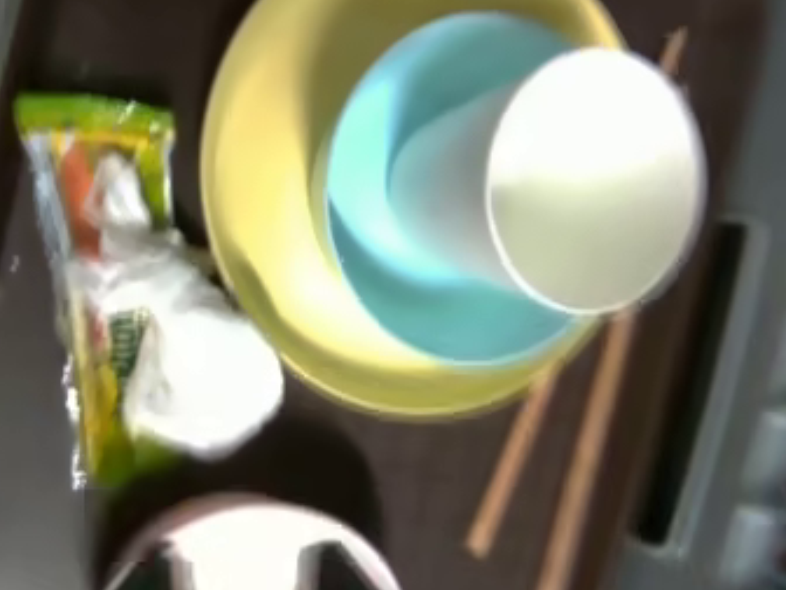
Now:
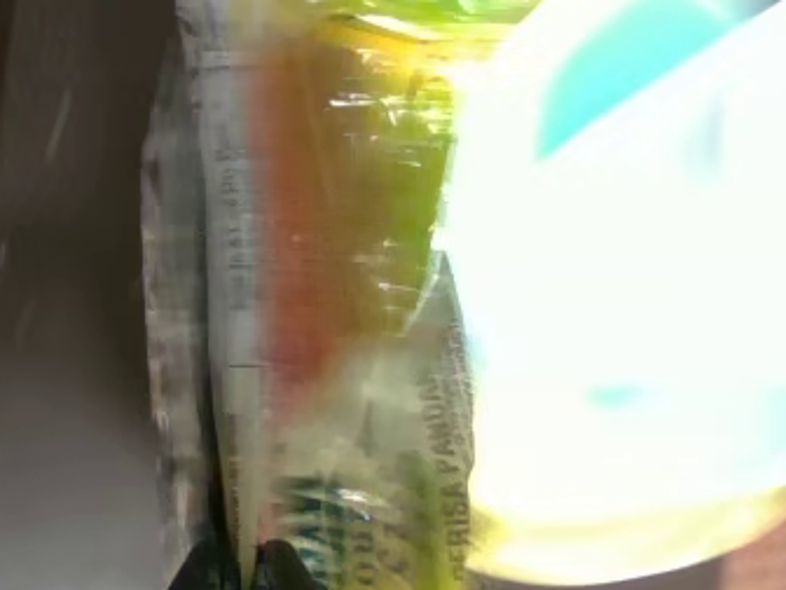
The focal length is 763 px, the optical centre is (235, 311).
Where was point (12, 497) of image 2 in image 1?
[29, 315]
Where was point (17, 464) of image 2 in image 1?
[34, 295]
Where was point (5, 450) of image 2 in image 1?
[27, 285]
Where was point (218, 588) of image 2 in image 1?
on the gripper
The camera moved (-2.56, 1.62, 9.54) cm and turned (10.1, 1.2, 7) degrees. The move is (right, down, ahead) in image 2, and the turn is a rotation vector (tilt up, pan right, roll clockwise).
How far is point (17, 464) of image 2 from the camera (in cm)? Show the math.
Match in image 1: (34, 295)
Lens distortion: small
Without the rotation = (34, 295) rotated by (-10.1, -1.2, -7) degrees = (22, 457)
Parallax in y = 457 - 464 = -7 px, too small to triangulate
Depth by eye: about 17.4 cm
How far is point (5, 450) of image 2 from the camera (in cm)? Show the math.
Match in image 1: (27, 285)
Lens distortion: small
Without the rotation = (27, 285) rotated by (-10.1, -1.2, -7) degrees = (14, 447)
Parallax in x = 14 - 5 = 9 px, too small to triangulate
Depth by eye: about 17.3 cm
